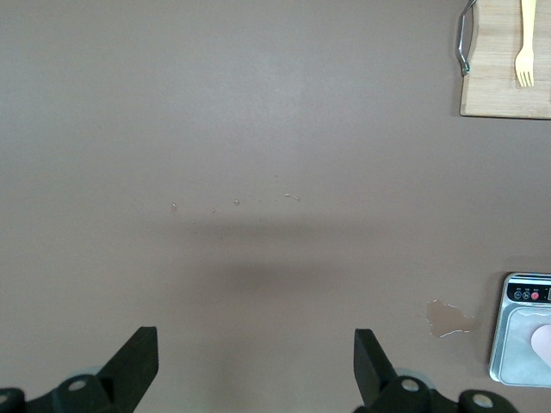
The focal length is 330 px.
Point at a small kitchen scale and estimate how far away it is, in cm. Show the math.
Position in the image: (521, 350)
Opposite edges: (520, 273), (520, 385)
Span in the image = 385 − 273 = 112 px
Physical span ≈ 19.8 cm
Distance from the camera = focal length × physical span / span in the image = 330 × 19.8 / 112 = 58.3 cm
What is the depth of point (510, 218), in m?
0.552
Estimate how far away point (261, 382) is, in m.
0.604
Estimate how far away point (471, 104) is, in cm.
51.6
